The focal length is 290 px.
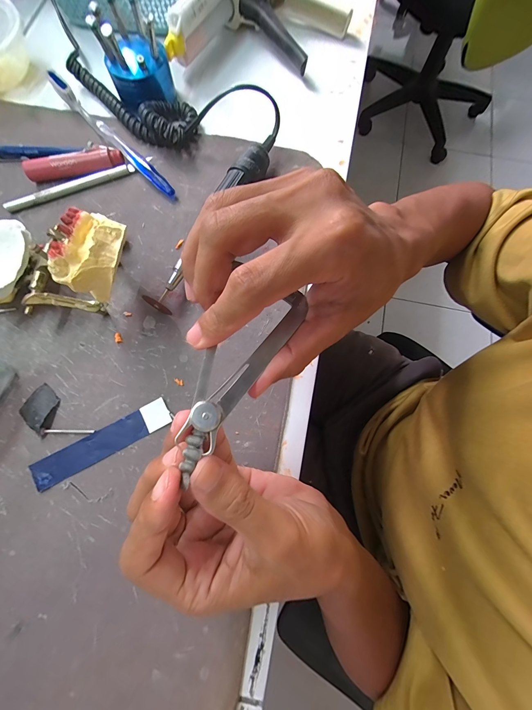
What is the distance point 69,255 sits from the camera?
0.575ft

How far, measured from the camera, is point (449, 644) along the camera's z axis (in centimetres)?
20.9

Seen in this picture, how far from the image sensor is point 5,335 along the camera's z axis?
0.24m

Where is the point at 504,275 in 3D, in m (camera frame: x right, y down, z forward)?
(0.219, -0.073, 0.266)

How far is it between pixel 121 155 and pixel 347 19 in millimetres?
303

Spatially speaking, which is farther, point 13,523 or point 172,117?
point 172,117

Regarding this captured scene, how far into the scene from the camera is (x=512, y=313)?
0.28m

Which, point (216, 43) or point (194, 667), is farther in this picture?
point (216, 43)

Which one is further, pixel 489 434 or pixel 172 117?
pixel 172 117

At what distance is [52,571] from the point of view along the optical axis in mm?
195

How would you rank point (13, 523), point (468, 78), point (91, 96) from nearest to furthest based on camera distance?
point (13, 523)
point (91, 96)
point (468, 78)

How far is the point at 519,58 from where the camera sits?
1.09 m

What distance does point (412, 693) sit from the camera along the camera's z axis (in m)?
0.23

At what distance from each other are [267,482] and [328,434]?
12.90 inches

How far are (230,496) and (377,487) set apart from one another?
0.35 m

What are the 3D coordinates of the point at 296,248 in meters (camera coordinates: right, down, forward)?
(0.012, -0.042, 0.114)

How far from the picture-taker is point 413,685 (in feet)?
0.77

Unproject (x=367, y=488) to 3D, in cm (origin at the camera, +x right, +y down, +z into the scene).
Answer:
(14.7, 19.2, 41.6)

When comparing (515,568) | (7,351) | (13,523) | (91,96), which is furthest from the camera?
(91,96)

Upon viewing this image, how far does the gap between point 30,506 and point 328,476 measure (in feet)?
1.22

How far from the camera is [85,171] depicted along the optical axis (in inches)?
10.72

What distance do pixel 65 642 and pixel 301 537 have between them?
179 millimetres

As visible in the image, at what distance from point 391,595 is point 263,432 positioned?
0.19 metres
